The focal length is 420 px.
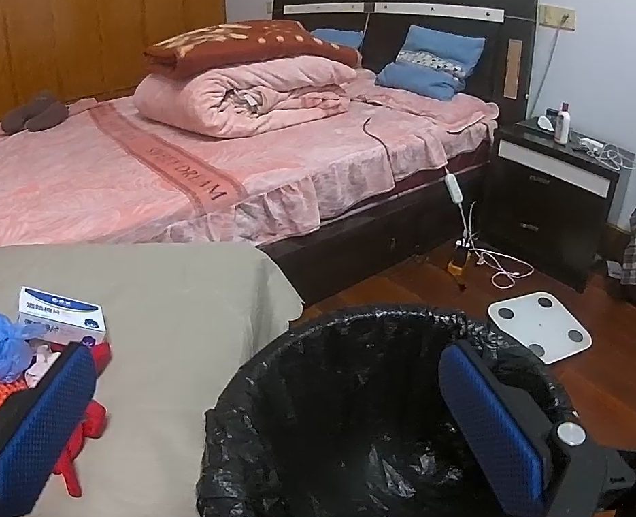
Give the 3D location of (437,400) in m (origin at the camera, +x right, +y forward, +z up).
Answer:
(0.143, 0.461, -0.168)

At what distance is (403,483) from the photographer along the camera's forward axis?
43.0cm

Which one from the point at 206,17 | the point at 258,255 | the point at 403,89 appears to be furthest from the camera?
the point at 206,17

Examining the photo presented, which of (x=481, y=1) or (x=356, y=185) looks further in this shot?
(x=481, y=1)

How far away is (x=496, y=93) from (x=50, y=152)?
1.807 meters

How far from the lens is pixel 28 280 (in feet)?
1.710

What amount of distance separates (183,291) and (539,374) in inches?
17.28

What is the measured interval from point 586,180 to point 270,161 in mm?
1027

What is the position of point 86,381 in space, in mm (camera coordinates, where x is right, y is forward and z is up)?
(-65, 102, -36)

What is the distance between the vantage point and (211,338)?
457 millimetres

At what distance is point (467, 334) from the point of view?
1.422ft

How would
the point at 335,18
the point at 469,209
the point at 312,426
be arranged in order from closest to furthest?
the point at 312,426, the point at 469,209, the point at 335,18

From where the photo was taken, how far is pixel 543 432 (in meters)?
0.077

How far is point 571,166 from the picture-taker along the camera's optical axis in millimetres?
1187

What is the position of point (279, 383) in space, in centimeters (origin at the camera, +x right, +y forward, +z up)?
(-3.5, 39.5, -12.2)

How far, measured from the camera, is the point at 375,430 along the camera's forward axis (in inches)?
18.92

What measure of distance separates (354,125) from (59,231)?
1001mm

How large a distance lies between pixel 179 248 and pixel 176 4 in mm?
3226

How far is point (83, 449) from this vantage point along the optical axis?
0.311 meters

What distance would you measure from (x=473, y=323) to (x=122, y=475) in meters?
0.380

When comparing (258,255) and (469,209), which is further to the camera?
(469,209)

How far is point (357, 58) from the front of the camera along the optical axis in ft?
4.748
